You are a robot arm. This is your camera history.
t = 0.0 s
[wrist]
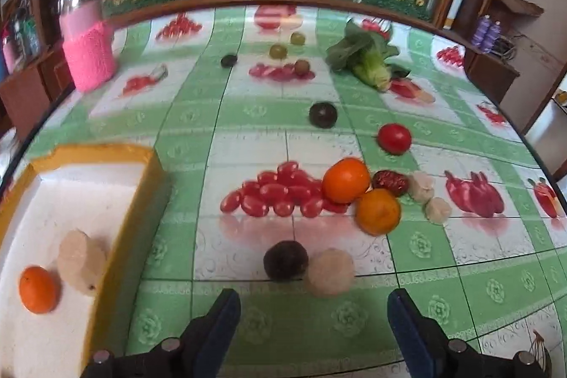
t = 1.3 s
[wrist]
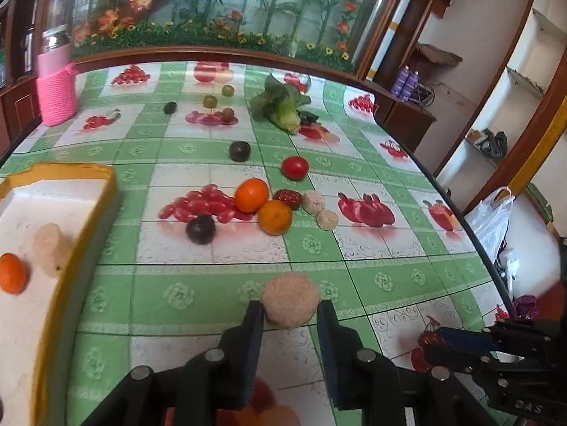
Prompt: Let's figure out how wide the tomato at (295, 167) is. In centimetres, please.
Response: 3.4 centimetres

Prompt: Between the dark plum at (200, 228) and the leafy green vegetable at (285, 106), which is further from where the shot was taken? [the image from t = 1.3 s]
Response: the leafy green vegetable

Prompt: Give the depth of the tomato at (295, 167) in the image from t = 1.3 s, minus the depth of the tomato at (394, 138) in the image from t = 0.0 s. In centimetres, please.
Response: 6.4 centimetres

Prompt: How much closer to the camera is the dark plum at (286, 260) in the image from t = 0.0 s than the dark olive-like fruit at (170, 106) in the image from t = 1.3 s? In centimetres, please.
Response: 18.6 centimetres

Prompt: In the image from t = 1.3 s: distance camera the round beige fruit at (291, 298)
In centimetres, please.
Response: 12.1 centimetres

